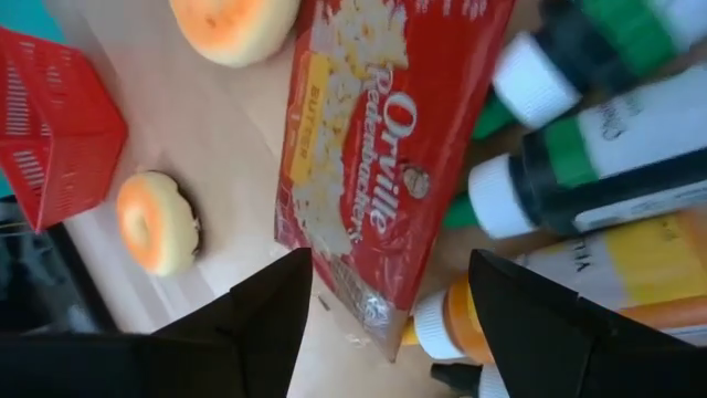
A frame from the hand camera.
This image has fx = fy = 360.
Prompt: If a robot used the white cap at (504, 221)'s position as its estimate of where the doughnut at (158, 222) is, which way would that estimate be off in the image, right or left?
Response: Right

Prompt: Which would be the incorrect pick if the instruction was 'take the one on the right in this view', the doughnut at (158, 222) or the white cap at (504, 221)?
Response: The doughnut

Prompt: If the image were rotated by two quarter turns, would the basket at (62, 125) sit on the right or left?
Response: Right

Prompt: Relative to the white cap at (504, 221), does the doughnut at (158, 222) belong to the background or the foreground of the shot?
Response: The background

